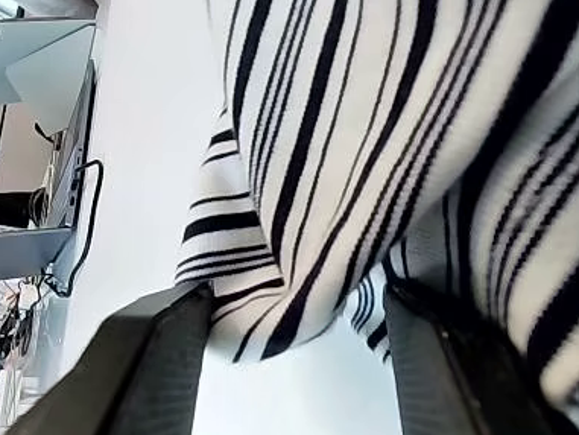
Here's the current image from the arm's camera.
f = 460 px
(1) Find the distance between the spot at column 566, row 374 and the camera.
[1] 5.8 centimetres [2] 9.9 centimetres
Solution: 1
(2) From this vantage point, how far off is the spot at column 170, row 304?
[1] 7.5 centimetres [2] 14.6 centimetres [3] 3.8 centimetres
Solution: 1
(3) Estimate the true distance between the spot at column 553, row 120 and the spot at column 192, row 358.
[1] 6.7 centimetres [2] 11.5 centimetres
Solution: 1
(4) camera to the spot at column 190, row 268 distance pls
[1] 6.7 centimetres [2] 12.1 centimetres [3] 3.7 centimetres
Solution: 2
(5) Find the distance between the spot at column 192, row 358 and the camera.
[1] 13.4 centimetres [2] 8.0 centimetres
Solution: 2
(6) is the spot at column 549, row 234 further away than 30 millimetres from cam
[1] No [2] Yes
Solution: 2
